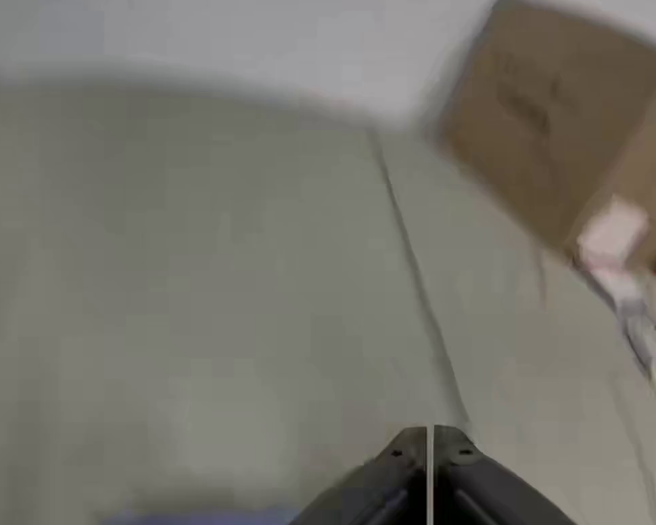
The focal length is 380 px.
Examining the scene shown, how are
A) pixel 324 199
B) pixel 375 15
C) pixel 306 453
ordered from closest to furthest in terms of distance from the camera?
pixel 306 453
pixel 324 199
pixel 375 15

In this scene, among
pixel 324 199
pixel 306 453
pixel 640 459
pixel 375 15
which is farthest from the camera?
pixel 375 15

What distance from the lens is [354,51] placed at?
36.66 inches

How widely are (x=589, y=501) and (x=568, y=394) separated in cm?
15.3

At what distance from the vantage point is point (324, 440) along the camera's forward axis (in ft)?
0.99

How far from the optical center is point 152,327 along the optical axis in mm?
347

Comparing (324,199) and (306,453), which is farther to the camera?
(324,199)

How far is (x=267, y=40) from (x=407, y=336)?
815mm

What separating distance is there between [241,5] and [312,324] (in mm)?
807

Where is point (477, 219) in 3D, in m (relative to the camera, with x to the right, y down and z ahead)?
(0.298, -0.089, 0.727)

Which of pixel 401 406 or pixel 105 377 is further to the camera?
pixel 401 406

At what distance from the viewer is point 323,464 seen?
28.6 centimetres

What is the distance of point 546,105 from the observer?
751 millimetres

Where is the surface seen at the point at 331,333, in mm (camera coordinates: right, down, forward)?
(3, 74, 399)

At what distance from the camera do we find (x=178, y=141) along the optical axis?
634 millimetres

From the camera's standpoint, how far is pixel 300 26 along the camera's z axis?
2.824 ft

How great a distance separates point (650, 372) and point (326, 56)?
3.371 ft

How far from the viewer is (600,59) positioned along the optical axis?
1.961 ft

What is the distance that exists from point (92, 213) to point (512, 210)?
33.51 inches

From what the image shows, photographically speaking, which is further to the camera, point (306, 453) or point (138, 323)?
point (138, 323)

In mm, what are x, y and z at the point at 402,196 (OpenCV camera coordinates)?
(137, -124, 705)

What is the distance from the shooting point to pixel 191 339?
35.0 cm

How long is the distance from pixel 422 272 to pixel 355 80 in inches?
27.34
